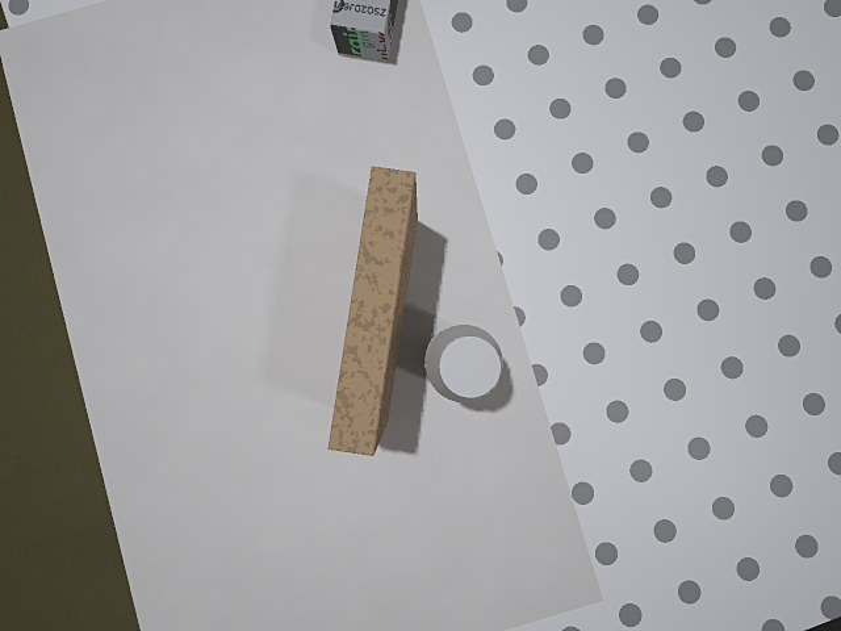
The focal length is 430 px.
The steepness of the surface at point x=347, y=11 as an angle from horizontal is 0°.
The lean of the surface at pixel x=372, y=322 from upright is 90°.
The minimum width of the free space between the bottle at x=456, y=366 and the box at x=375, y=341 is 1.9 cm.
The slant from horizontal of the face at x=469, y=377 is 0°.
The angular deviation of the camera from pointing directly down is 3°.
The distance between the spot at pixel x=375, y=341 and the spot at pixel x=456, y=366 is 4.3 cm.
